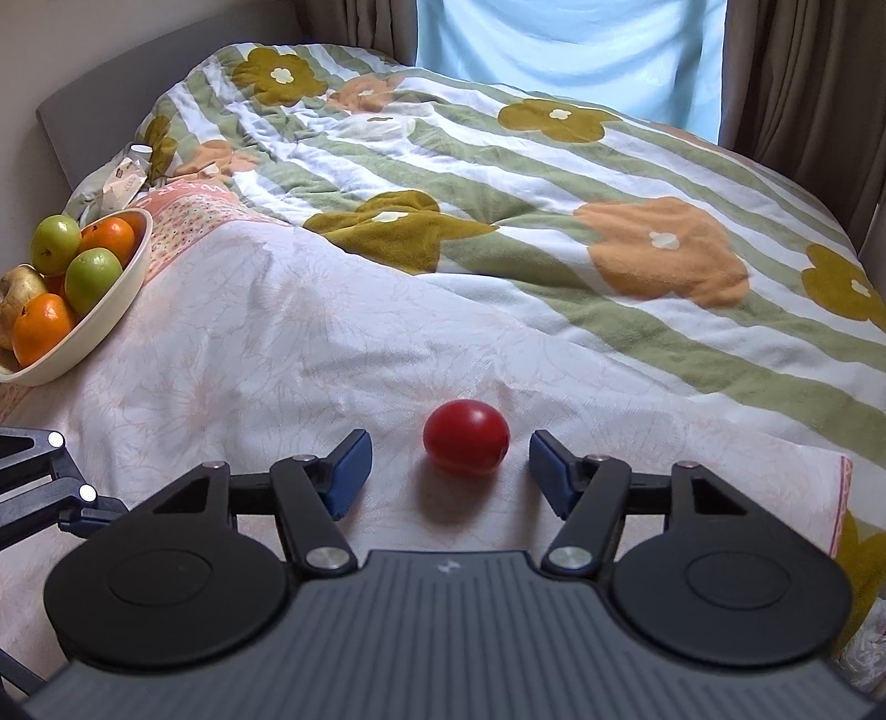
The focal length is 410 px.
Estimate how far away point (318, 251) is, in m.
0.284
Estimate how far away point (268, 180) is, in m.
0.780
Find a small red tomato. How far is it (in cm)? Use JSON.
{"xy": [465, 436], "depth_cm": 14.9}
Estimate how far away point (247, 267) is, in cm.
25.5
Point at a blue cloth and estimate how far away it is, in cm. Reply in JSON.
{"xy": [644, 58], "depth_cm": 94.9}
